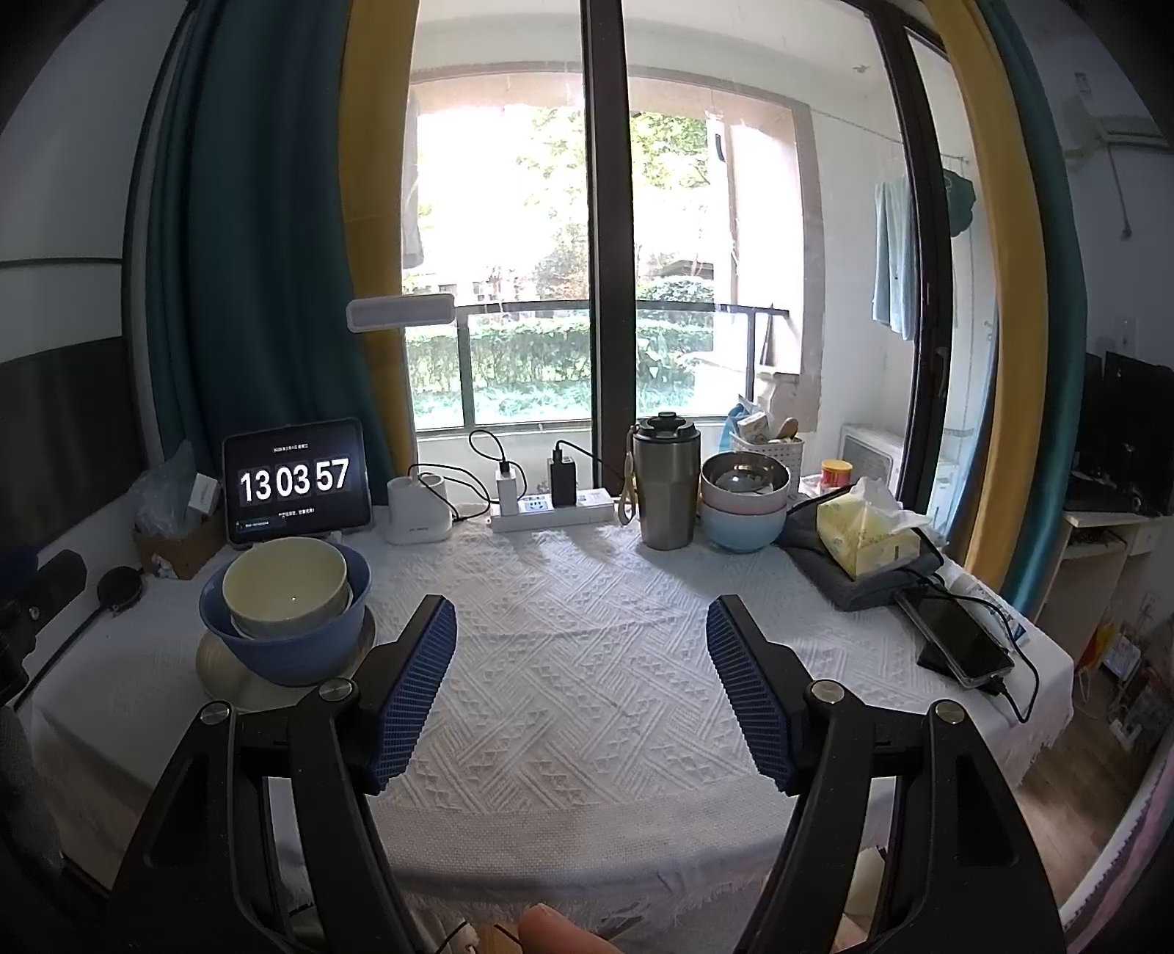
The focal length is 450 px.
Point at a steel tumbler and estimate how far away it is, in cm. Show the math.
Location: (666, 483)
Endpoints: (653, 549), (666, 411)
Span in pixels = √((666 − 653)² + (549 − 411)²) = 139 px
Real span ≈ 18.4 cm
Depth = focal length × real span / span in pixels = 450 × 18.4 / 139 = 59.6 cm
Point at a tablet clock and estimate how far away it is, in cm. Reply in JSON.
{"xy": [296, 481], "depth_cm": 60.1}
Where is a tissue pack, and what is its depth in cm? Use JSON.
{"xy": [866, 531], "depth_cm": 43.4}
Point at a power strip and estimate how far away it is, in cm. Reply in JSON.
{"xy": [551, 514], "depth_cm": 66.5}
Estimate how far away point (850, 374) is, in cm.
222.1
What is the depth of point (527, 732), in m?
0.314
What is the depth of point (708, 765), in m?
0.271
